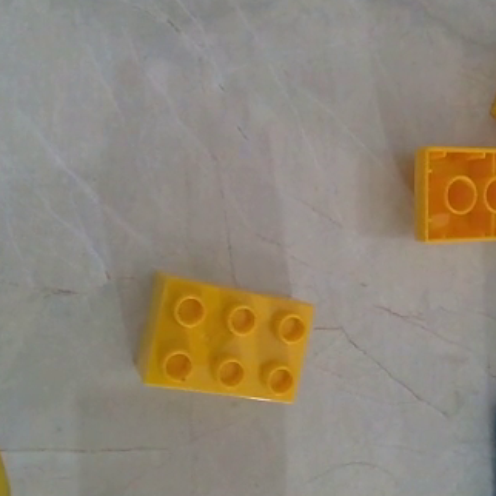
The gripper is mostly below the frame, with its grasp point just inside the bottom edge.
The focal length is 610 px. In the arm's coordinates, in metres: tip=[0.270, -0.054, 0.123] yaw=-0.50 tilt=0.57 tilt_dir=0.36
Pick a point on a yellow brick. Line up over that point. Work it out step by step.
Yellow brick: at (227, 338)
Spot straight below the gripper: (166, 362)
Gap right in the picture ~ 0.019 m
Gap up in the picture ~ 0.005 m
Picture right, in the arm's axes = (cos(yaw), sin(yaw)) = (cos(-0.50), sin(-0.50)) = (0.878, -0.479)
Picture up, in the arm's axes = (-sin(yaw), cos(yaw)) = (0.479, 0.878)
Move = gap right * picture right + gap up * picture up = 0.019 * (0.878, -0.479) + 0.005 * (0.479, 0.878) = (0.019, -0.005) m
Goal = tip + move = (0.270, -0.054) + (0.019, -0.005) = (0.289, -0.059) m
Length of the move = sqrt(0.019**2 + (-0.005)**2) = 0.01965 m
Lined up before the move (within 0.02 m)? 0.01965 < 0.02, so yes
